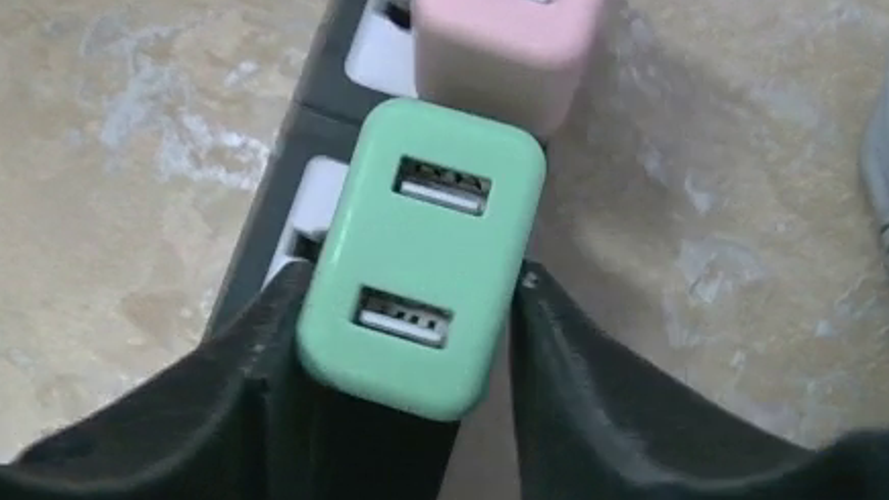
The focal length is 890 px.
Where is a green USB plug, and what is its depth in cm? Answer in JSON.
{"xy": [404, 315], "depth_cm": 11.8}
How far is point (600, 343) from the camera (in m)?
0.105
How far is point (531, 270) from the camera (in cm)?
13.8
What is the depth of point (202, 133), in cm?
21.4
